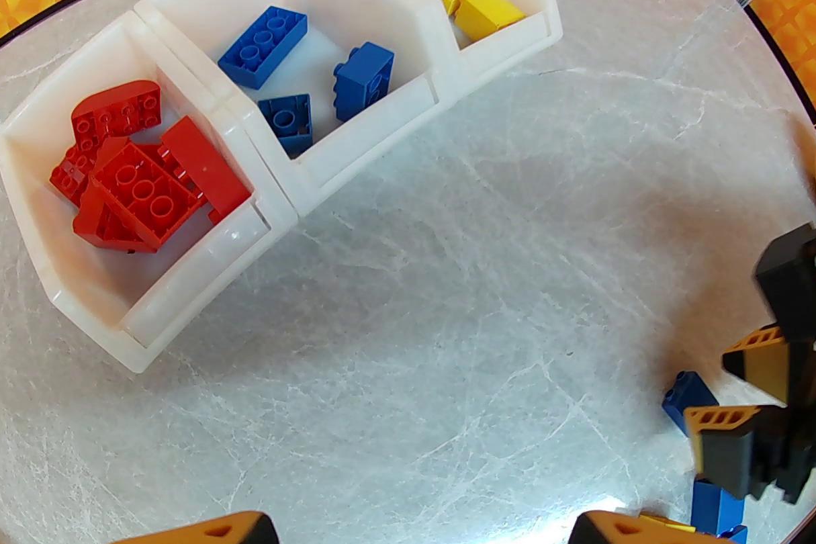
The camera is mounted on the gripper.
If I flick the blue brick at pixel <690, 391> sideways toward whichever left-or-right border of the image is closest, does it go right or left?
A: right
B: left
A: right
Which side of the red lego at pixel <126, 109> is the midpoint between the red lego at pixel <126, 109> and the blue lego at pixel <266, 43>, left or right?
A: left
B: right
B: right
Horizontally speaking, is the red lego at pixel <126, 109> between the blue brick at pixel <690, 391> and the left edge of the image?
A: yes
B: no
A: yes
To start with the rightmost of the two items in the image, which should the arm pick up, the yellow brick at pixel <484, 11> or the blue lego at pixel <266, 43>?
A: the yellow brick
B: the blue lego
A: the yellow brick
